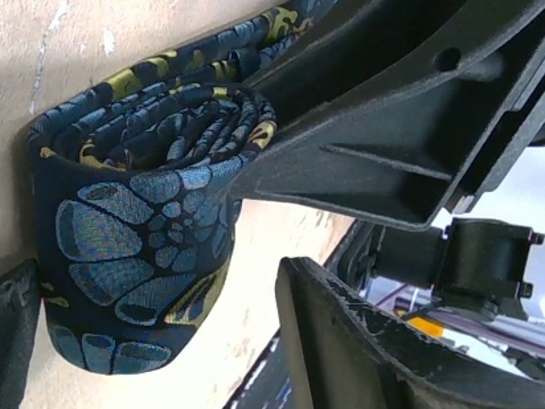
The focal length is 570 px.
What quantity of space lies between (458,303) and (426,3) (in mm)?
370

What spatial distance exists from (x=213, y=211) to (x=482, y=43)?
97 mm

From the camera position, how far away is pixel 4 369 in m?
0.110

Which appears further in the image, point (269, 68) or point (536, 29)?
point (269, 68)

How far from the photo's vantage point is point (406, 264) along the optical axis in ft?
1.856

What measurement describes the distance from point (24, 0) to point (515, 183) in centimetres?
77.0

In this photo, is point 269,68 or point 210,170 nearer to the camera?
point 210,170

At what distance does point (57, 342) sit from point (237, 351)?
0.652 feet

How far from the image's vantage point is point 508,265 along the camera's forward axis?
1.704 ft

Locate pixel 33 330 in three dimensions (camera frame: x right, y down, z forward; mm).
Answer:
(-57, 30, 131)

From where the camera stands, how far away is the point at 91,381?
197 mm

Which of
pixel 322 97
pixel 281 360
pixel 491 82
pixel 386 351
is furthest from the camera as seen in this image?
pixel 281 360

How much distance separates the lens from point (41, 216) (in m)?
0.130

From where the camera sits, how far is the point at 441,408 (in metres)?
0.065

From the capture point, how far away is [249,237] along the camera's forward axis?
30.2 centimetres

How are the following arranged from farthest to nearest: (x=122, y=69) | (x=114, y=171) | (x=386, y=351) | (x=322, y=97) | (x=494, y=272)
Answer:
1. (x=494, y=272)
2. (x=322, y=97)
3. (x=122, y=69)
4. (x=114, y=171)
5. (x=386, y=351)

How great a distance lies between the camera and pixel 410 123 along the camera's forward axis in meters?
0.195

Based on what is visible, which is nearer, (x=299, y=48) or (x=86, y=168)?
(x=86, y=168)

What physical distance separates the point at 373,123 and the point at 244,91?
0.045m

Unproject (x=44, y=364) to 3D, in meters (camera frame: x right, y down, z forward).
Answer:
(-0.071, 0.049, 0.170)

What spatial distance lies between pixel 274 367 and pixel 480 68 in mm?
278

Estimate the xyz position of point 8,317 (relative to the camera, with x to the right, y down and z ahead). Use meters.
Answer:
(-0.055, 0.023, 0.112)

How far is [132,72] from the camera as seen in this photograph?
0.552 ft
